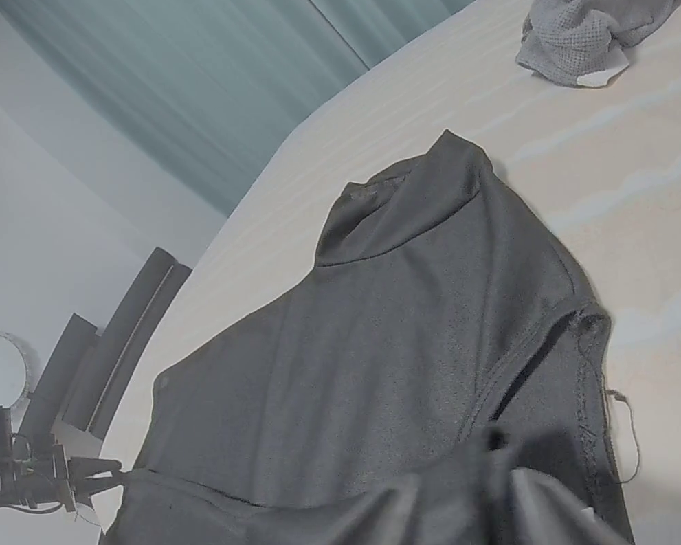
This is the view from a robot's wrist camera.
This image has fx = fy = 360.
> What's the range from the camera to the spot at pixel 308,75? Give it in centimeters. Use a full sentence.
The spot at pixel 308,75 appears at a camera distance of 163.1 centimeters.
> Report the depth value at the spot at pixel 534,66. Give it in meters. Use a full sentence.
Looking through the camera, the spot at pixel 534,66 is about 0.247 meters away.
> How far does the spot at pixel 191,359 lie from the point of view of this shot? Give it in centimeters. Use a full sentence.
Along the camera's viewing axis, the spot at pixel 191,359 is 50.1 centimeters out.
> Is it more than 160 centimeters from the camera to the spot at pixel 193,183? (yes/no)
yes
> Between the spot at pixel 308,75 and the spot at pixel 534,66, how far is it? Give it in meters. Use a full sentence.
The spot at pixel 308,75 lies at a distance from the spot at pixel 534,66 of about 1.608 meters.
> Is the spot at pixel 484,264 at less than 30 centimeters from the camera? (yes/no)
yes
